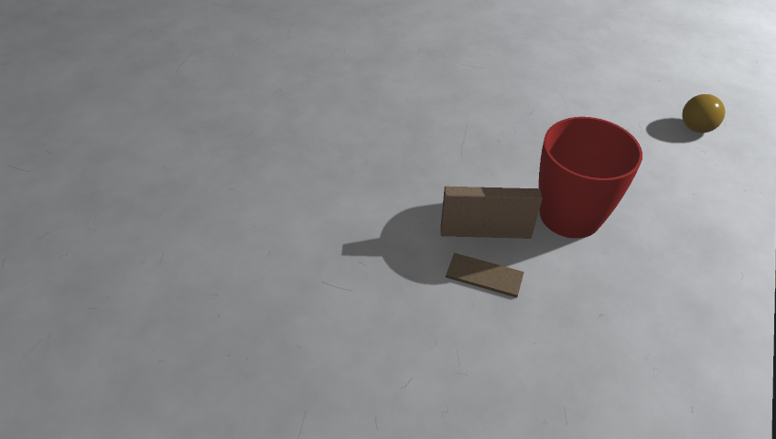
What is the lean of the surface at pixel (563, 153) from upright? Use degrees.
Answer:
7°.
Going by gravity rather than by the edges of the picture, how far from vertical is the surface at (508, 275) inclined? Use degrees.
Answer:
90°.
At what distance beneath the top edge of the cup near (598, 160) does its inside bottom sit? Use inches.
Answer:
3.2 inches.
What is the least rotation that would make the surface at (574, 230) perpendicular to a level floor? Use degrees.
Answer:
13°.
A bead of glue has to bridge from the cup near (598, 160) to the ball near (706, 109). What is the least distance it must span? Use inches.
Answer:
6.3 inches.
